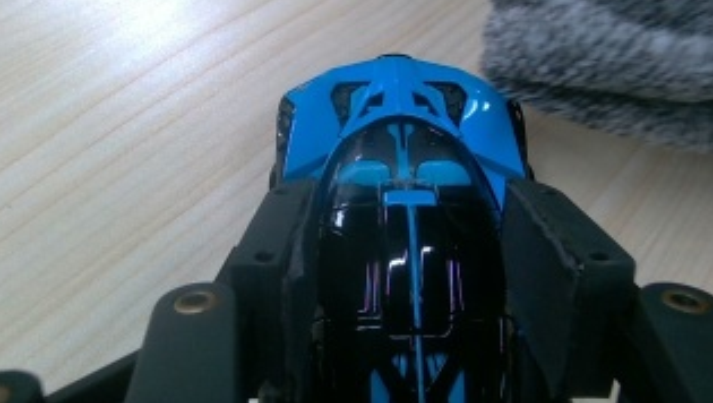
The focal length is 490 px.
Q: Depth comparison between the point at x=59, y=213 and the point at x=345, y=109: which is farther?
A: the point at x=59, y=213
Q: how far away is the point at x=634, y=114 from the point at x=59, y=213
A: 16.1cm
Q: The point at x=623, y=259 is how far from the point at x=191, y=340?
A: 5.8cm
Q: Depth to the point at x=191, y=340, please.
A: 6.2cm
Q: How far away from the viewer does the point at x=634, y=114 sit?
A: 12.4cm
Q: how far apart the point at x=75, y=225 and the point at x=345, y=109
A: 8.6cm
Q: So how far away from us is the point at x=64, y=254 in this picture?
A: 13.7cm
